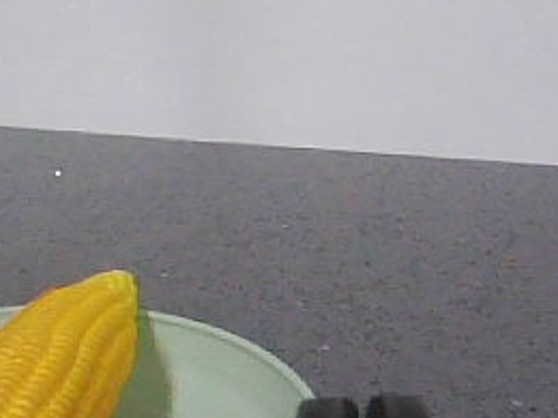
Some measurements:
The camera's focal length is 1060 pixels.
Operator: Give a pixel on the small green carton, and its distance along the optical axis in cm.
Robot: Not in frame
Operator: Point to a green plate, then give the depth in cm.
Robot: (217, 384), 35 cm
